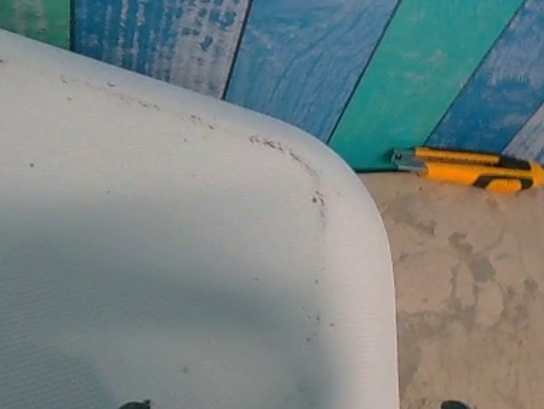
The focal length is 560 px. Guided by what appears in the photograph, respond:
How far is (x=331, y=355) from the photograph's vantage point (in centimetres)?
12.0

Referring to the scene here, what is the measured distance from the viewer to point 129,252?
0.12m

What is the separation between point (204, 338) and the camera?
0.12 meters

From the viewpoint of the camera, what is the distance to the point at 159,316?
11.8 cm

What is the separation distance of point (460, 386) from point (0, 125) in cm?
33.6

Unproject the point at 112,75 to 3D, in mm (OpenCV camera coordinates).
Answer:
(-42, -34, 149)

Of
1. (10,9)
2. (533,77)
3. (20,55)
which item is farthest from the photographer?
(533,77)

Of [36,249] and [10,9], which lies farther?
[10,9]

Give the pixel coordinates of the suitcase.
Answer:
(116, 296)

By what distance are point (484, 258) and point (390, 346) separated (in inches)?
13.80

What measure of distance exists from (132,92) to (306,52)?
237 millimetres

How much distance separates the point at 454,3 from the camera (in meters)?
0.36

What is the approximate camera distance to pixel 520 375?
38.8 cm

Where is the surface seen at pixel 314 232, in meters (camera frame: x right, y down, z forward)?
(0.011, 0.007, 0.137)

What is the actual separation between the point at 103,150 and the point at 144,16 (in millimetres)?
202

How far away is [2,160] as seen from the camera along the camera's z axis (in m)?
0.13

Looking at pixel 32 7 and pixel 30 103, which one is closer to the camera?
pixel 30 103

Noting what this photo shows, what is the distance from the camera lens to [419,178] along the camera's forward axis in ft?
1.56
